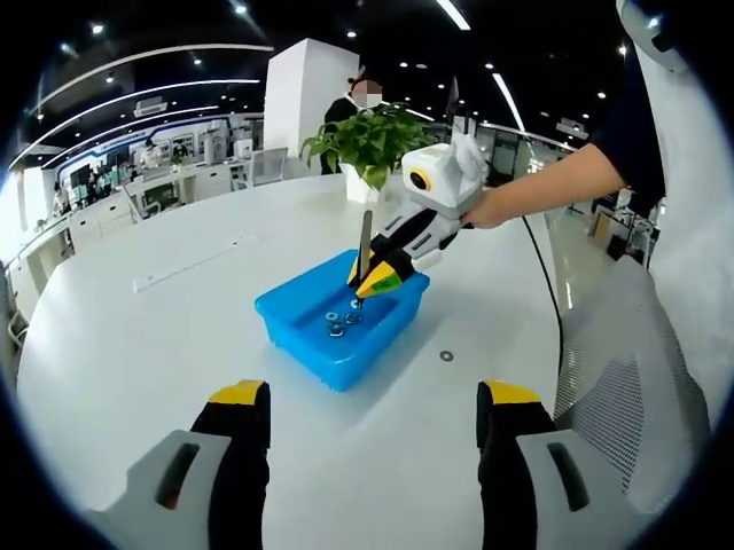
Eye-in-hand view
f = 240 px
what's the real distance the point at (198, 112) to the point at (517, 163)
753.6 cm
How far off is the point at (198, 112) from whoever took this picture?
354.3 cm
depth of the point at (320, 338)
25.5 cm
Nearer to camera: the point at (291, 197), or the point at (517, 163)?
the point at (291, 197)
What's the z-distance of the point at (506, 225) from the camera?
73.2 cm
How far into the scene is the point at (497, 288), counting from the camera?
37.5 cm
